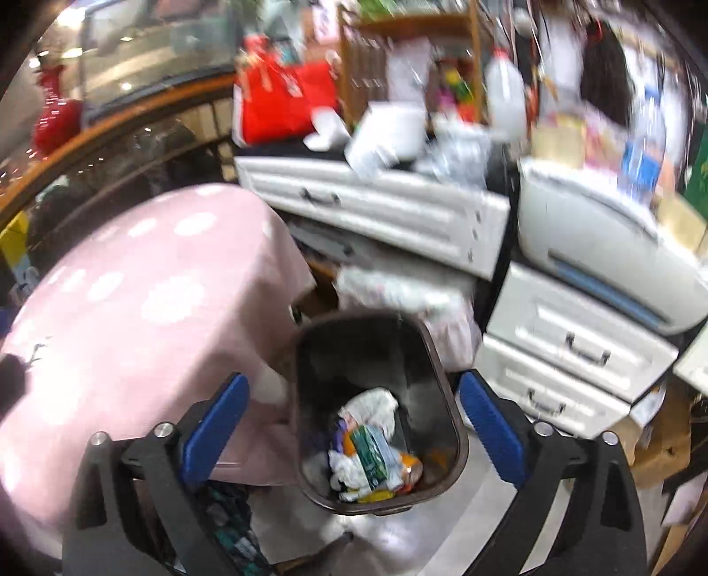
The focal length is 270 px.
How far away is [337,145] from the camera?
524 mm

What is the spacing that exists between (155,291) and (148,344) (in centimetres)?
9.0

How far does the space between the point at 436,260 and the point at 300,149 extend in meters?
0.42

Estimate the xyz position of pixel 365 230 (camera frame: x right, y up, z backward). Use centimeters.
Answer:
(2.3, 14.4, -57.1)

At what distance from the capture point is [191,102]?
0.56 m

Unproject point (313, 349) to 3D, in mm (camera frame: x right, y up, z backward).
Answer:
(-69, -88, -452)

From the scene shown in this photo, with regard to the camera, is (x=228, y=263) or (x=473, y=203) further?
(x=473, y=203)

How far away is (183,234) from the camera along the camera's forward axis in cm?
36.3

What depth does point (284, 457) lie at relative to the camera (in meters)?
0.30

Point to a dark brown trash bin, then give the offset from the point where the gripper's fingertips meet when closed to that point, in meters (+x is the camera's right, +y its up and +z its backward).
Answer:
[452, 401], offset (0.125, -0.097, -0.191)

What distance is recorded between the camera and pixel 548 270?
36.7cm

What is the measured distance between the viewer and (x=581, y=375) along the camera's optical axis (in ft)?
1.33

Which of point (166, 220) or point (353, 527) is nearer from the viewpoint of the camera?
point (166, 220)

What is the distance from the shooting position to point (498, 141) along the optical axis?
0.33 m

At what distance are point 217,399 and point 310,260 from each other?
0.75 metres

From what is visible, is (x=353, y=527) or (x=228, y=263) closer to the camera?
(x=228, y=263)

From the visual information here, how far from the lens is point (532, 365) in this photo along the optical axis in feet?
1.55

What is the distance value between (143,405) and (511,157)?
1.774 feet
